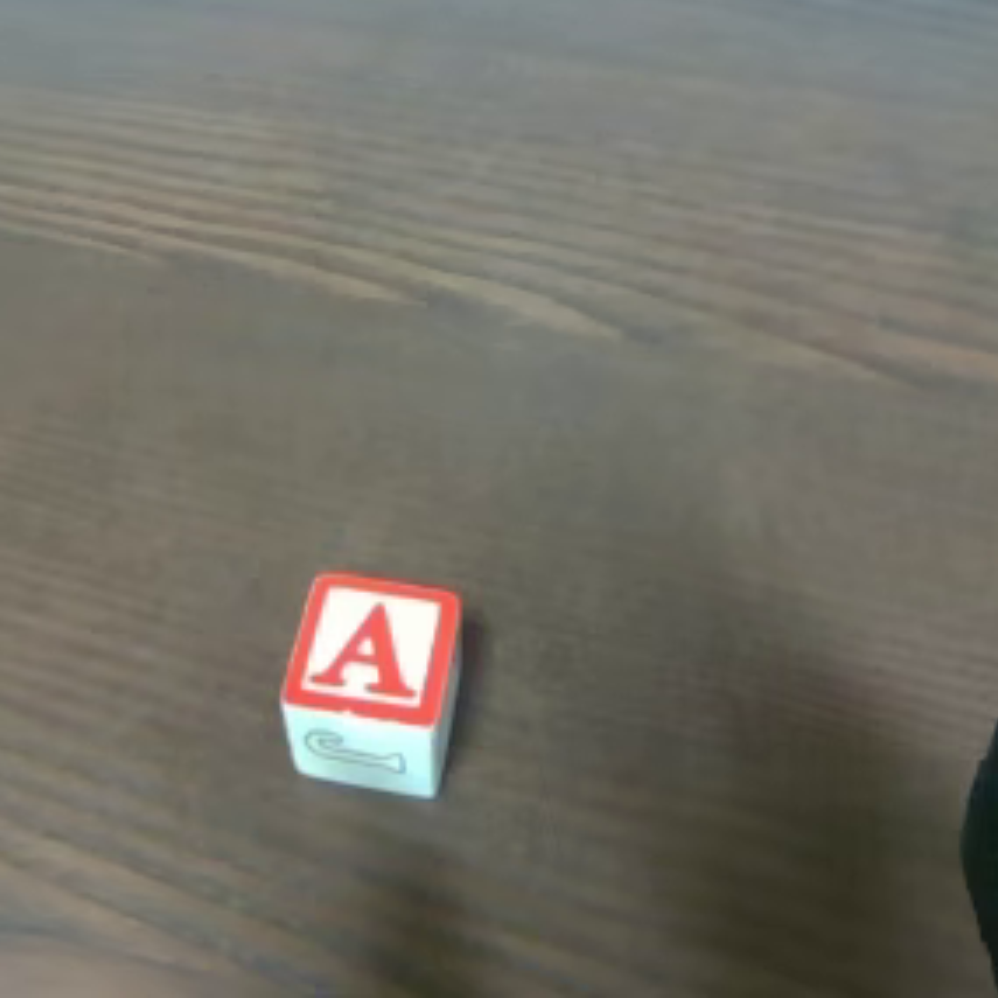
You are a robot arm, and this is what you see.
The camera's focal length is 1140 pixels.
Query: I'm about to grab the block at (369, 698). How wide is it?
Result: About 32 mm, judging by the image.
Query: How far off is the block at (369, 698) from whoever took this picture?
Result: 212 mm or so.
